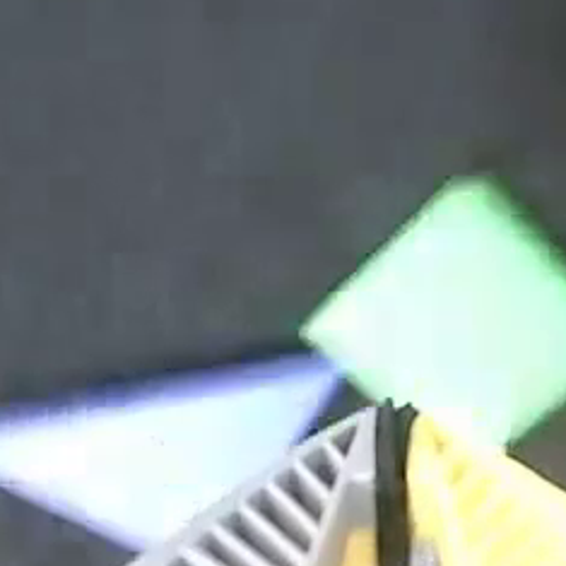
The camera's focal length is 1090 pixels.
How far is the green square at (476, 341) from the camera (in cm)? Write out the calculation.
True span ≈ 3.6 cm
Endpoints: (385, 246), (545, 413)
Apparent span = √((545 - 385)² + (413 - 246)²) = 231 px
Depth = focal length × true span / apparent span = 1090 × 3.6 / 231 = 17.0 cm
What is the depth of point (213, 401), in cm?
17.4
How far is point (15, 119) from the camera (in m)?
0.166
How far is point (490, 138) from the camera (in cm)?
16.5
